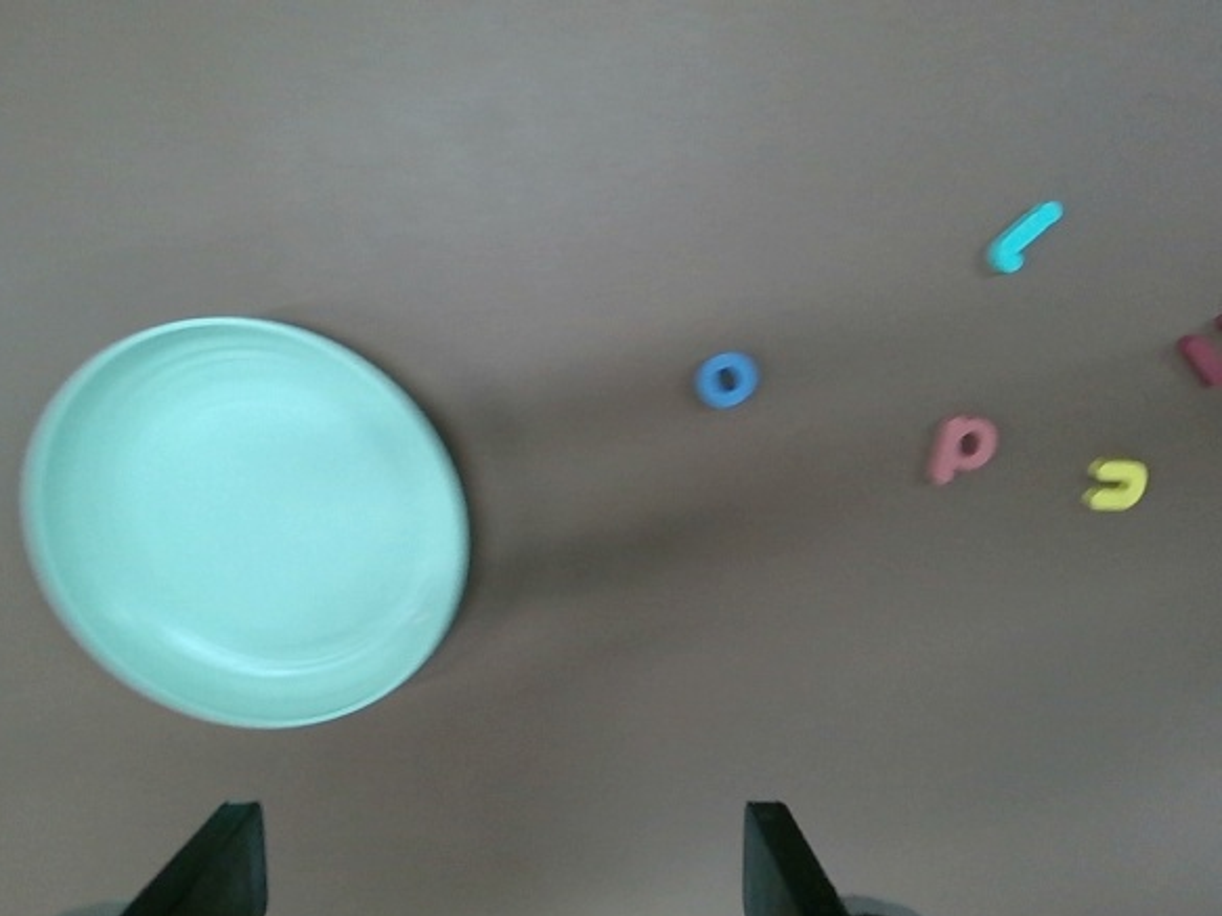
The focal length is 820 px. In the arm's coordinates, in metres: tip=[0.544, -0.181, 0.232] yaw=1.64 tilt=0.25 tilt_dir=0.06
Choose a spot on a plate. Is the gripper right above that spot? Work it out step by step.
Plate: at (246, 512)
Where the gripper would land: (535, 478)
Gap right in the image ≈ -0.140 m
Gap up in the image ≈ -0.014 m
Image right, in the arm's axes = (cos(yaw), sin(yaw)) = (cos(1.64), sin(1.64)) = (-0.069, 0.998)
Image up, in the arm's axes = (-sin(yaw), cos(yaw)) = (-0.998, -0.069)
Move = gap right × image right + gap up × image up = -0.140 × (-0.069, 0.998) + (-0.014) × (-0.998, -0.069) = (0.024, -0.139) m
Goal = tip + move = (0.544, -0.181) + (0.024, -0.139) = (0.568, -0.320) m
Distance to move = √(0.024² + (-0.139)²) = 0.141 m
Lined up (within 0.02 m)? 0.141 ≥ 0.02, so no
